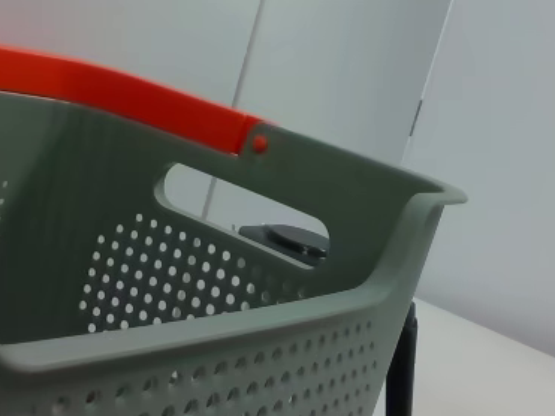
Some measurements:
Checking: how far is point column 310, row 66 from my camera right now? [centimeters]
about 77.8 cm

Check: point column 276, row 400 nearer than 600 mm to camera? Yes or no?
yes

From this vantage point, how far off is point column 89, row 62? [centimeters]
about 51.1 cm

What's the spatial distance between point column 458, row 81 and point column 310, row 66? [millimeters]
about 287 mm

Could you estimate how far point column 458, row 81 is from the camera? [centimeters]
about 101.0 cm

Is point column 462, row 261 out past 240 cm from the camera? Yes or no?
no

